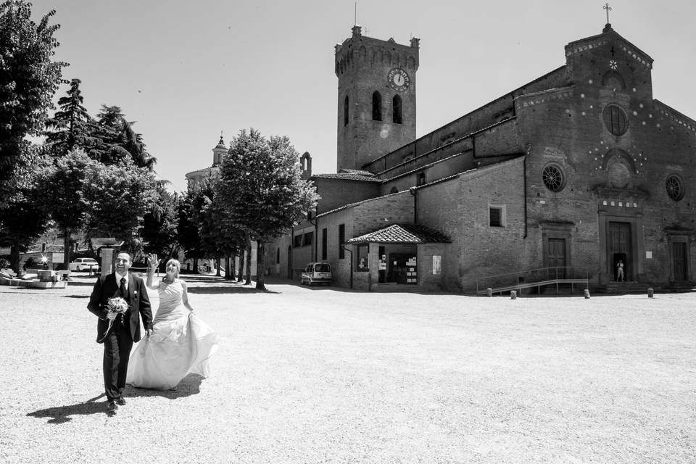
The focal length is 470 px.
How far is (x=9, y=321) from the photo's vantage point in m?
12.5

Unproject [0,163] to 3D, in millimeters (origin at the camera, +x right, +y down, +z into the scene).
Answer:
(-11647, -2295, 15891)

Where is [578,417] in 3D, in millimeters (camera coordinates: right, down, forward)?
(2645, 2130, 5434)

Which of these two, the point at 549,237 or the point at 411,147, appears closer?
the point at 549,237

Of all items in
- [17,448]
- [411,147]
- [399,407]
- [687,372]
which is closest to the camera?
[17,448]

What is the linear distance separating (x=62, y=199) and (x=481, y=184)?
89.7 ft

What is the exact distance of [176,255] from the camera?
175 feet

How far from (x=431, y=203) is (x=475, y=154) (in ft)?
15.5

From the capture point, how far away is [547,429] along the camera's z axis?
16.6 ft

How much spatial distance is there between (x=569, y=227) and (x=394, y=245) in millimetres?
10910

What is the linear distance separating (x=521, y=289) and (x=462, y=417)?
2370 cm

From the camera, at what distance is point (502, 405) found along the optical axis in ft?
19.2

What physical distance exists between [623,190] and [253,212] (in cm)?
2316

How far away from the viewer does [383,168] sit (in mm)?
46125

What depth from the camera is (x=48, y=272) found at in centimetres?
2378

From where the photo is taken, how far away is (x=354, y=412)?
5.54 m

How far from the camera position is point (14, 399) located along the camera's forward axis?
5887mm

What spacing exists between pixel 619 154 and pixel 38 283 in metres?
34.5

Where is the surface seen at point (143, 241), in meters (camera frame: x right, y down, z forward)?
(-18.61, 0.82, 43.09)

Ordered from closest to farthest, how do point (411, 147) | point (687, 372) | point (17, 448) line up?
point (17, 448)
point (687, 372)
point (411, 147)

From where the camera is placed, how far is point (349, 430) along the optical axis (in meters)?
4.96

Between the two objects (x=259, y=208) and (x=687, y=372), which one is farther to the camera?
(x=259, y=208)
